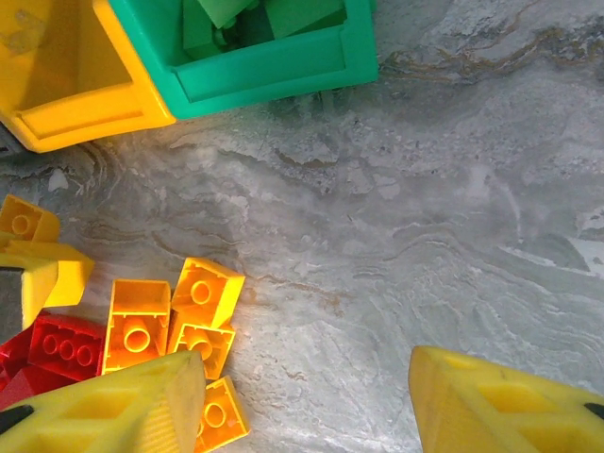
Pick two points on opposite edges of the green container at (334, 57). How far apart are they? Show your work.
True size ≈ 12.2 cm
Edge pixels: (142, 59), (377, 59)
Size in pixels = 377 - 142 = 235 px
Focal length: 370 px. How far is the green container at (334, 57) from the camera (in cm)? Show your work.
Distance = focal length · true size / size in pixels = 370 · 12.2 / 235 = 19.2 cm
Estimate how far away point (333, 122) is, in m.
0.218
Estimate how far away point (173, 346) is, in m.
0.209
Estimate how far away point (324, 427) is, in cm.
20.3
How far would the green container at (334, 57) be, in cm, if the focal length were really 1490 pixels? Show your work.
Distance = focal length · true size / size in pixels = 1490 · 12.2 / 235 = 77.4 cm
